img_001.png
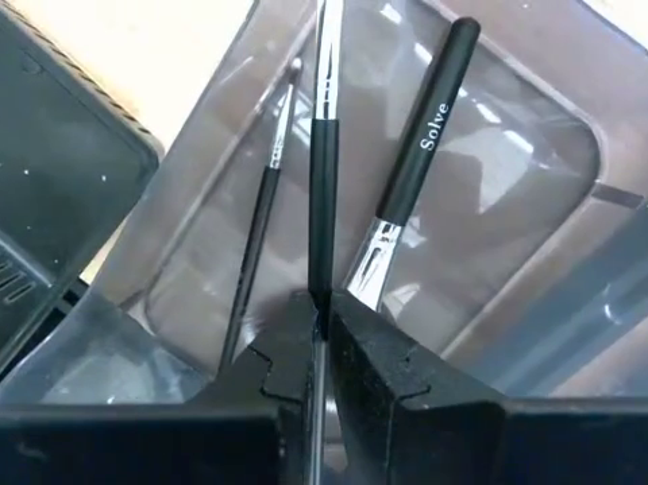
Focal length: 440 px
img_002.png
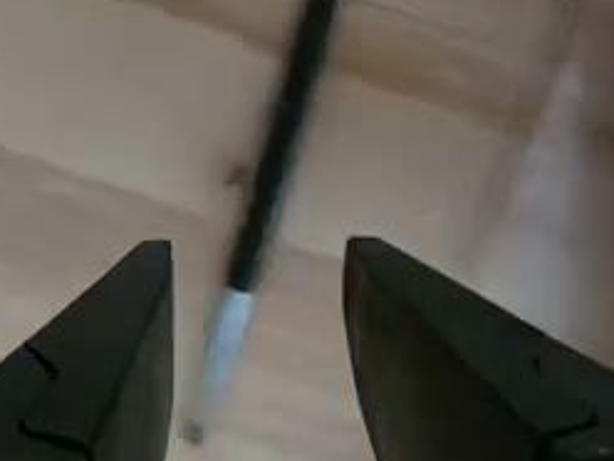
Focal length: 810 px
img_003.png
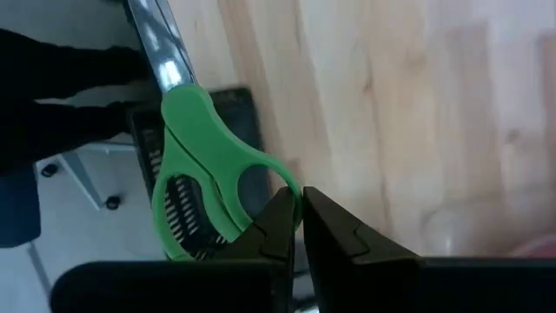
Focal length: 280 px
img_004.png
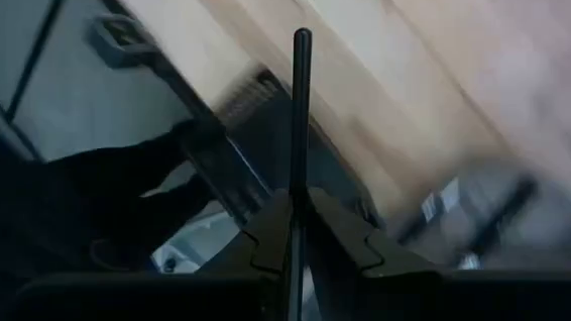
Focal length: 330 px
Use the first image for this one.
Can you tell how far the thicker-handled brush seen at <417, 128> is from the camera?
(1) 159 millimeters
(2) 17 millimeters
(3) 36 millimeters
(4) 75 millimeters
(1) 159 millimeters

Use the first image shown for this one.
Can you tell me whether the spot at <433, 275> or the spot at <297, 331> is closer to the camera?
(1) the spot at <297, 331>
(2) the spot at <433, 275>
(1) the spot at <297, 331>

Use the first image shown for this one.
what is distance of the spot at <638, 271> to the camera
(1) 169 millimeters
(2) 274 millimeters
(1) 169 millimeters

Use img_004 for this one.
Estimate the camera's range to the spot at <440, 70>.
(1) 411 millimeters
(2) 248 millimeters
(2) 248 millimeters

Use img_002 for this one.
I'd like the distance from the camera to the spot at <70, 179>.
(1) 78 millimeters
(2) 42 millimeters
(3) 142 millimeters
(3) 142 millimeters

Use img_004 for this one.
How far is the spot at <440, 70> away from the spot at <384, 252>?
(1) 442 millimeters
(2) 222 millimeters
(2) 222 millimeters

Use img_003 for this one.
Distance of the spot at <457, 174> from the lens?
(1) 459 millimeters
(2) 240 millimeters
(2) 240 millimeters

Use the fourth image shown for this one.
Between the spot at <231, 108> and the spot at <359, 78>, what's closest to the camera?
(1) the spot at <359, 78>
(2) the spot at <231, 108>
(1) the spot at <359, 78>

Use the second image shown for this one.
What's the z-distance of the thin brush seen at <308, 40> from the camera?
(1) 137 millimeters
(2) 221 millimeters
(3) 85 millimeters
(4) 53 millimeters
(1) 137 millimeters

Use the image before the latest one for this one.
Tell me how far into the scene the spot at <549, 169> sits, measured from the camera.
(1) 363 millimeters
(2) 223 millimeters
(2) 223 millimeters

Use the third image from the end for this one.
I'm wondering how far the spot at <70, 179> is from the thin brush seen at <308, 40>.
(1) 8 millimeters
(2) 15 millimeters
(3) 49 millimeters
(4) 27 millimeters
(3) 49 millimeters

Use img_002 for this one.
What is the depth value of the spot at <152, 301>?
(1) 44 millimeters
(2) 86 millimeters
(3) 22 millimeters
(2) 86 millimeters

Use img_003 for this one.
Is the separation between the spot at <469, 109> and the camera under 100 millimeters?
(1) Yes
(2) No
(2) No

